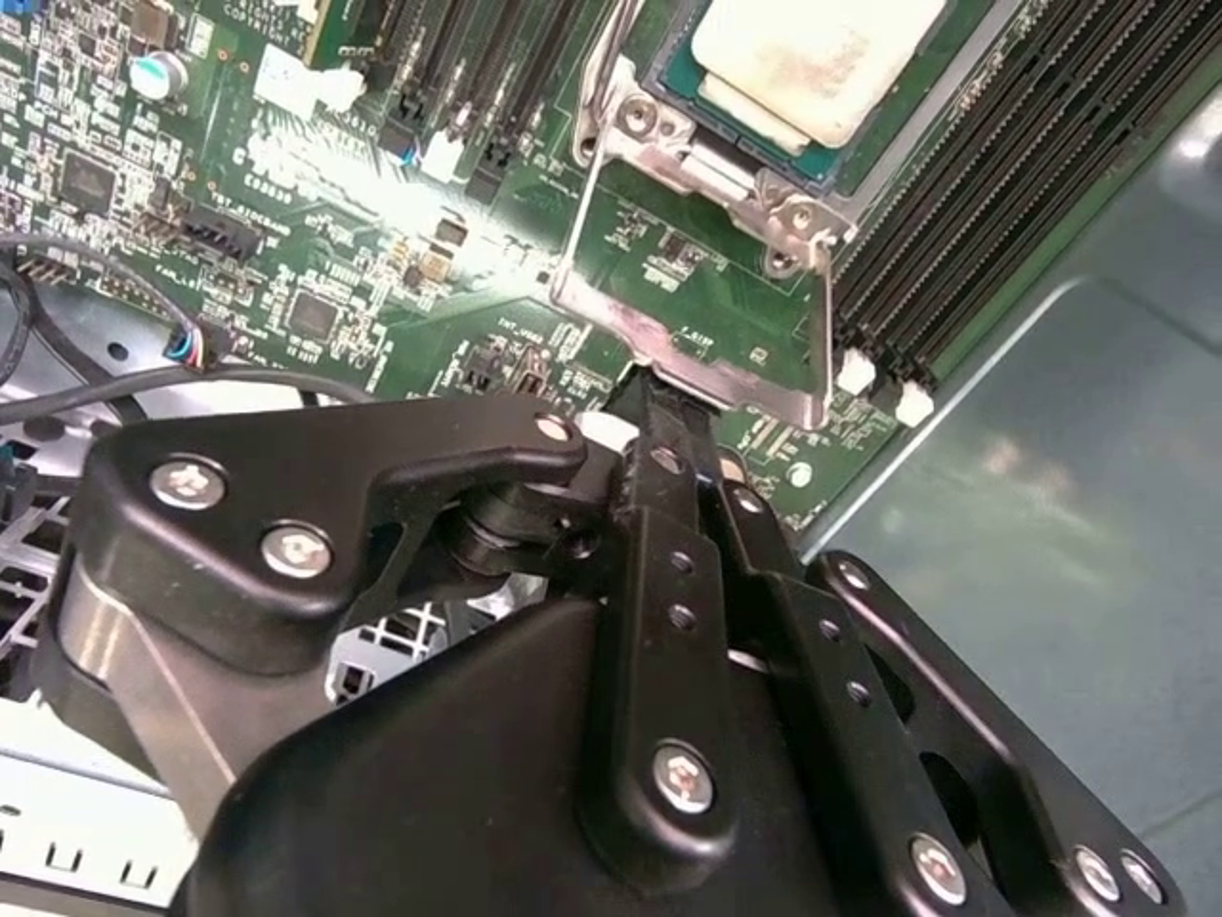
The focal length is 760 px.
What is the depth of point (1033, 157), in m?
0.180
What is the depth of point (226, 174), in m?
0.180
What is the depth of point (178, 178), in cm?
18.1
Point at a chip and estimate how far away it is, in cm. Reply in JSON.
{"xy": [86, 182], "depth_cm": 18.0}
